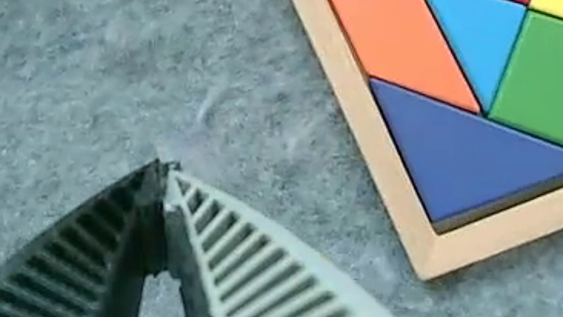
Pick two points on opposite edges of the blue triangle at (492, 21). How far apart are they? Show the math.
Physical size ≈ 2.4 cm
Opposite edges: (449, 44), (523, 6)
Size in pixels = √((523 − 449)² + (44 − 6)²) = 83 px
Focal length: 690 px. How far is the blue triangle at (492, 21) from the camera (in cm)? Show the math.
Depth = focal length × physical size / size in pixels = 690 × 2.4 / 83 = 20.0 cm
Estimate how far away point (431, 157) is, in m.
0.205
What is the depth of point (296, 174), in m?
0.222
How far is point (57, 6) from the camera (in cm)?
25.4
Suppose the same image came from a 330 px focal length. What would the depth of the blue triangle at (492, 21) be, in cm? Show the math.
Depth = focal length × physical size / size in pixels = 330 × 2.4 / 83 = 9.5 cm
